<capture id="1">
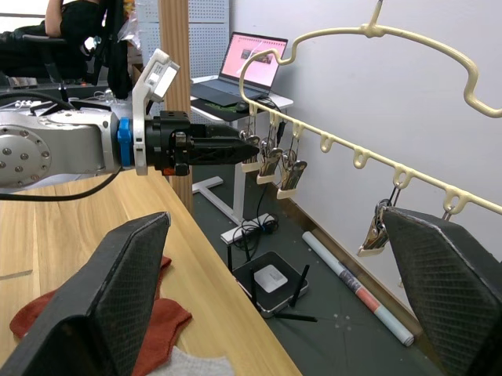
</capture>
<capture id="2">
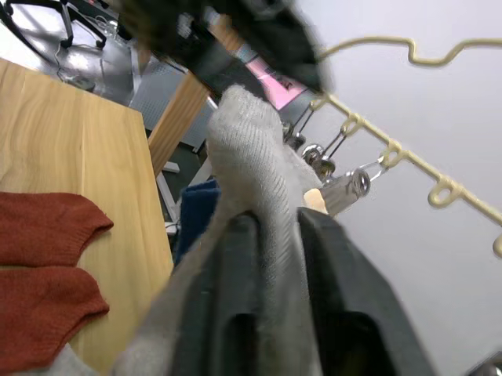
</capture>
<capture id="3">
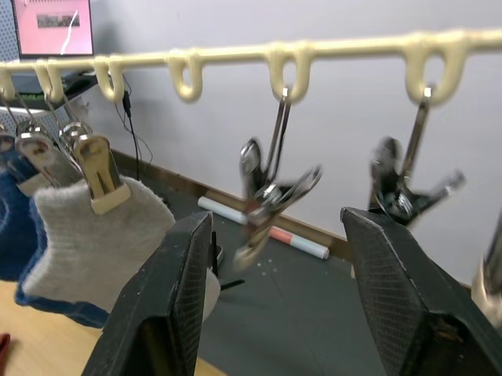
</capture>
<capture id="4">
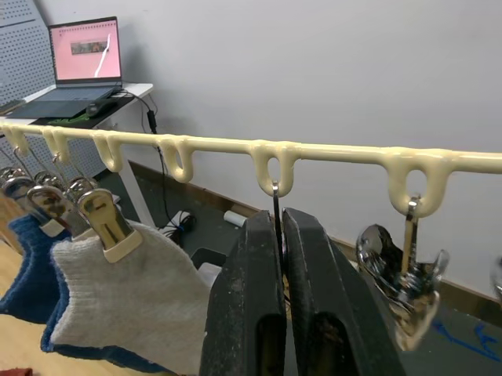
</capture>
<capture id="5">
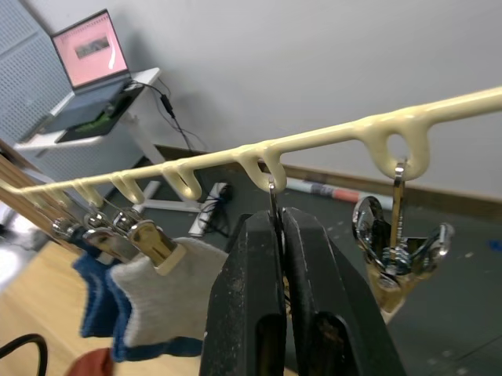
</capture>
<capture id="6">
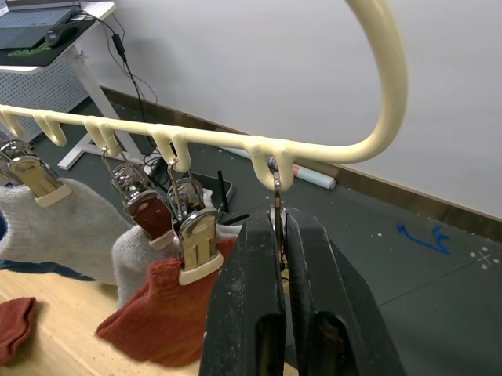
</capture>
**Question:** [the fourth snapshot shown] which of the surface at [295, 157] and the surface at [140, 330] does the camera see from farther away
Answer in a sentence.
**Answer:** Out of the surface at [295, 157] and the surface at [140, 330], the one further from the camera is the surface at [140, 330].

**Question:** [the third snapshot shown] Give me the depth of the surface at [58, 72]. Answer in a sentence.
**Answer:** The estimated depth of the surface at [58, 72] from the camera is 14.5 cm.

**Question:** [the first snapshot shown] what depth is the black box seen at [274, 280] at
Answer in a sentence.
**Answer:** The black box seen at [274, 280] sits 121.7 cm from the camera.

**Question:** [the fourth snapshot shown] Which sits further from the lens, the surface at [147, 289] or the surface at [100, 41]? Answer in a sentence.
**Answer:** Checking the surface at [100, 41] against the surface at [147, 289], the farther from the camera turns out to be the surface at [100, 41].

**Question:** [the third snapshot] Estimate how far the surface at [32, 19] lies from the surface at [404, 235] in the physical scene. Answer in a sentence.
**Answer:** From the surface at [404, 235] to the surface at [32, 19] it is 145.6 cm.

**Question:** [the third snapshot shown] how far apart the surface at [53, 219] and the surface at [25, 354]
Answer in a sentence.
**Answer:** The real-world distance between the surface at [53, 219] and the surface at [25, 354] is approximately 23.8 cm.

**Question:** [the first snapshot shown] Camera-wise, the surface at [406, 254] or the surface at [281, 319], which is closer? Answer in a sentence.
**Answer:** Between the surface at [406, 254] and the surface at [281, 319], the one that comes first in depth is the surface at [406, 254].

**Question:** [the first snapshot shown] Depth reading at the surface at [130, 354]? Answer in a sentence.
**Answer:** In camera coordinates, the surface at [130, 354] has a depth of 7.0 cm.

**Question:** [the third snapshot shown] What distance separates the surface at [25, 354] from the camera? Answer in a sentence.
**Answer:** Along the camera's viewing axis, the surface at [25, 354] is 28.9 cm out.

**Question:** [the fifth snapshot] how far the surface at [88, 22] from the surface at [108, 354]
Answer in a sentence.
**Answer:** From the surface at [88, 22] to the surface at [108, 354] it is 117.3 cm.

